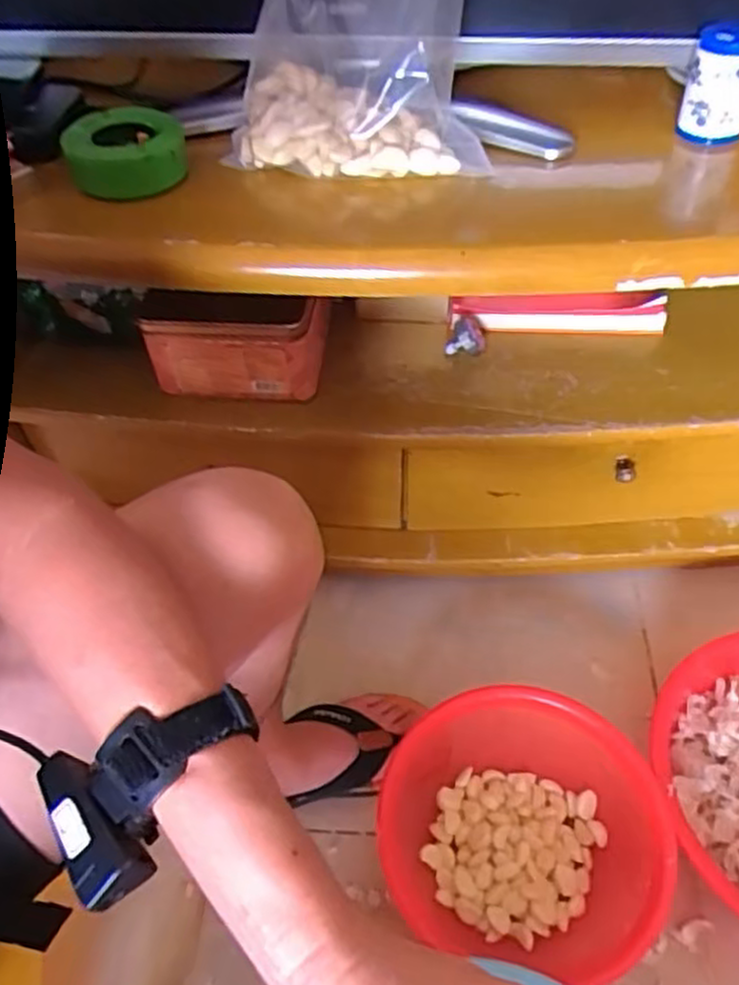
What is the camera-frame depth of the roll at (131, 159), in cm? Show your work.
Edges: (61, 153), (187, 153)
True size parallel to the image plane ≈ 10.8 cm
Size in the image = 187 - 61 = 126 px
Focal length ≈ 730 px
Depth = focal length · true size / size in the image = 730 · 10.8 / 126 = 62.6 cm
